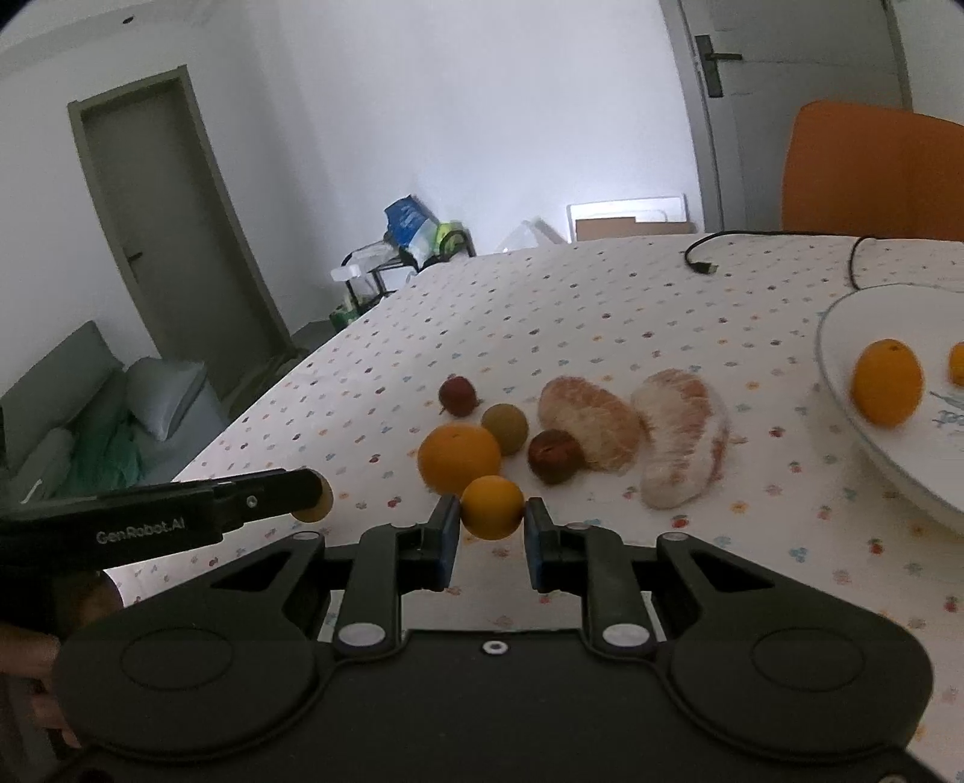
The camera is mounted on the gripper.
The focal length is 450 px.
the small orange at (493, 504) grasp width (millimeters): 18
